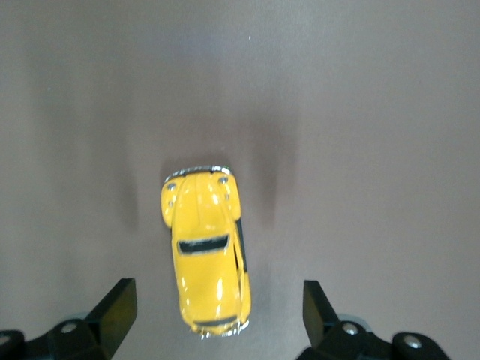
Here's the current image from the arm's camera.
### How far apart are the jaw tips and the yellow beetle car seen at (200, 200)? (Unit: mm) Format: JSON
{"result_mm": 50}

